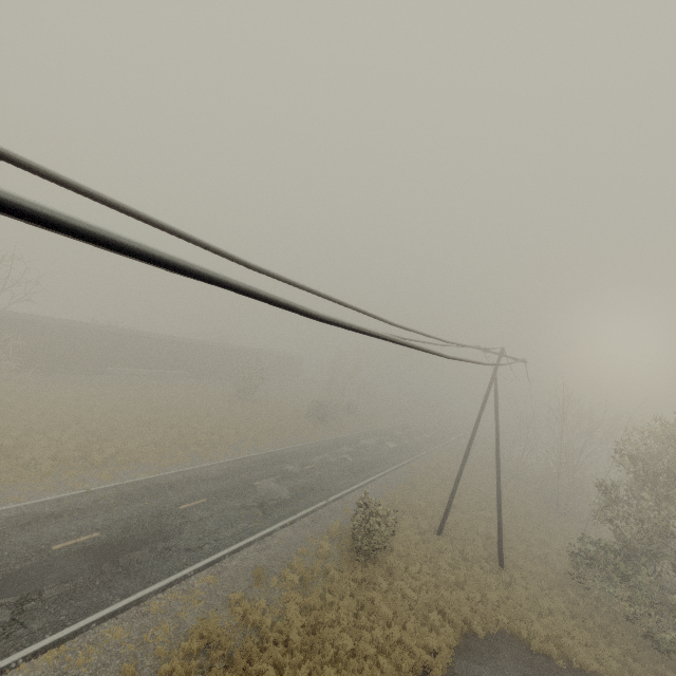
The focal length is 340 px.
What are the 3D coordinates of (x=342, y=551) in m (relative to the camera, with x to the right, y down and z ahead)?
(0.23, 10.57, 16.70)

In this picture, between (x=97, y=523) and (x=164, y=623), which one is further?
(x=97, y=523)

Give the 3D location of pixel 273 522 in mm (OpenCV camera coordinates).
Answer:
(-3393, 9628, 17656)

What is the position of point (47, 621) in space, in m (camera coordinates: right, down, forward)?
(-8.47, 8.26, 9.84)

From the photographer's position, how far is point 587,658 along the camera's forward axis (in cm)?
1409

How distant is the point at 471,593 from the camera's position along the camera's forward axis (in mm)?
16234

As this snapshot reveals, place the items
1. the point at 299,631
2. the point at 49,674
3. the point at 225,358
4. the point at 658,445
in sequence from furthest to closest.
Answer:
1. the point at 225,358
2. the point at 658,445
3. the point at 299,631
4. the point at 49,674

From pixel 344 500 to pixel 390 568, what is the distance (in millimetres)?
6206

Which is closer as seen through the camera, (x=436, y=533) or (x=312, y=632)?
(x=312, y=632)

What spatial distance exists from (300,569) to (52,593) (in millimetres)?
8592

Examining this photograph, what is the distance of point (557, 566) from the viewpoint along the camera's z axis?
816 inches

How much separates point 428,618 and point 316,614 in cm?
494

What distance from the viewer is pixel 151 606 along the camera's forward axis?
11305 mm

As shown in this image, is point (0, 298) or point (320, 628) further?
point (0, 298)

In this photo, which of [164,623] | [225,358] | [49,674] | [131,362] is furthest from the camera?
[225,358]

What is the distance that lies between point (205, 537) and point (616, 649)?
18672 mm

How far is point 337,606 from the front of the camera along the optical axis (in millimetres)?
13492
